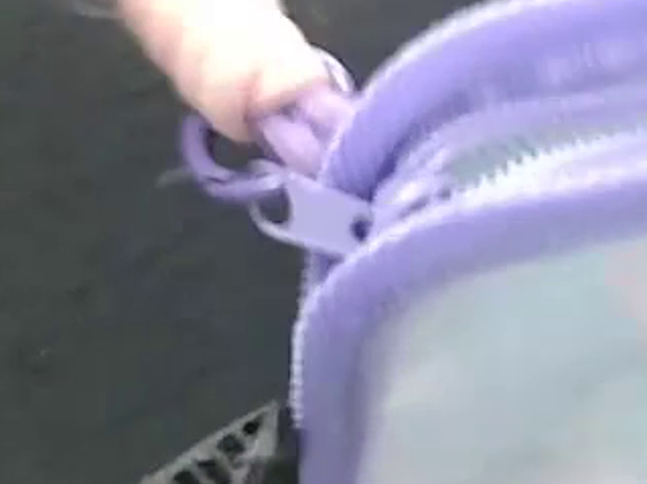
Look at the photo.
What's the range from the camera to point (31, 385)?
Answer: 33.9cm
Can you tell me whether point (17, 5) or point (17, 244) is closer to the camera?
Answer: point (17, 244)
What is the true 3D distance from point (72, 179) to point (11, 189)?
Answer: 2.6cm
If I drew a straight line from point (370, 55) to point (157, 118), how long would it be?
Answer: 10.9cm
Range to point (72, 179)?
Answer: 41.0cm
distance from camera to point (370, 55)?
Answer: 45.5cm
